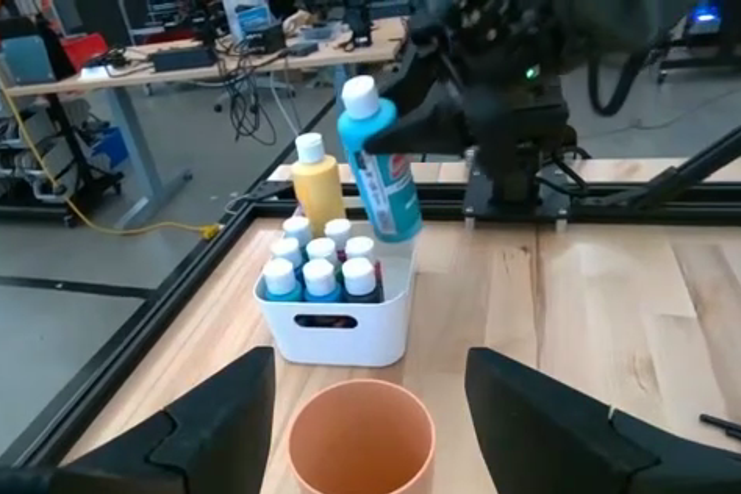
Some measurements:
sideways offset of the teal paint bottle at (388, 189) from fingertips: 4 centimeters right.
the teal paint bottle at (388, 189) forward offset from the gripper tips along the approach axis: 35 centimeters.
